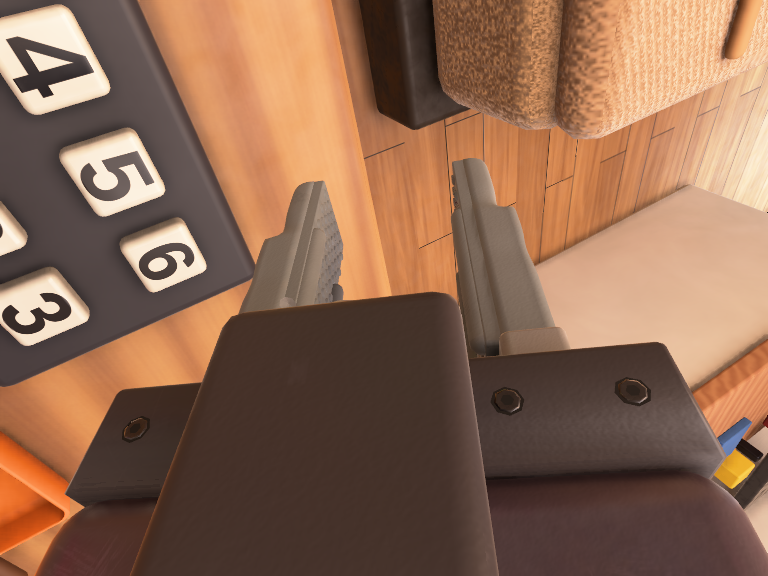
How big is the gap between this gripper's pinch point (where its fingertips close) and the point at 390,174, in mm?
1118

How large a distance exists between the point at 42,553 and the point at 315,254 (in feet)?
1.386

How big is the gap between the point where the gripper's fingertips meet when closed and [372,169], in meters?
1.085

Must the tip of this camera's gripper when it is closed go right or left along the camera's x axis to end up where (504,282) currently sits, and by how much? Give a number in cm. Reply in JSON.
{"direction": "right", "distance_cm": 2.3}

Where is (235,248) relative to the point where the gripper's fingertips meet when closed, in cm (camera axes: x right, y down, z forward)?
(-9.3, 0.4, 11.7)

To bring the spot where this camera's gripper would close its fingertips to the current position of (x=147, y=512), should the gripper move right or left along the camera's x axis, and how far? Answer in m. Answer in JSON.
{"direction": "left", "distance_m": 0.037}

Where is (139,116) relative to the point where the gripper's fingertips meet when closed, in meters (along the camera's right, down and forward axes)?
(-0.118, -0.053, 0.057)

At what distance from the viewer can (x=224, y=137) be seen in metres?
0.267

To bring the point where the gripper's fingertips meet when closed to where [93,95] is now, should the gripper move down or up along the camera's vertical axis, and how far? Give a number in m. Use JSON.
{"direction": "up", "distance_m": 0.054}

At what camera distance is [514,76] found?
28.38 inches

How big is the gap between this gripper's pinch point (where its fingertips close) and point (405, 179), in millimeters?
1149

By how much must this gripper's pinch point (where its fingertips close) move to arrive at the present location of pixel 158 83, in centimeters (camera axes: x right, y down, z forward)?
(-10.8, -6.7, 5.4)

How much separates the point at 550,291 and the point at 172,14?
1.596 metres

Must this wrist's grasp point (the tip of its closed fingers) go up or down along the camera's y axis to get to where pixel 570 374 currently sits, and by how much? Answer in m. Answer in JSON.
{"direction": "down", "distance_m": 0.041}

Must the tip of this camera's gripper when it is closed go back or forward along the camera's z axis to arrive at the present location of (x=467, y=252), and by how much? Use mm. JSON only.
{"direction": "back", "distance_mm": 46}

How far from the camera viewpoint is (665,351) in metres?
0.069

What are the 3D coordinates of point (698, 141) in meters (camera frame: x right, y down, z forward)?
(1.308, -0.609, 1.882)

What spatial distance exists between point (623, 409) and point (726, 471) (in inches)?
79.35

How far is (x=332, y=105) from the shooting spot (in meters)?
0.289

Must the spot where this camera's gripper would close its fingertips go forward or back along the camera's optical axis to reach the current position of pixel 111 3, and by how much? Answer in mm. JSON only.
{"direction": "forward", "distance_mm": 32}
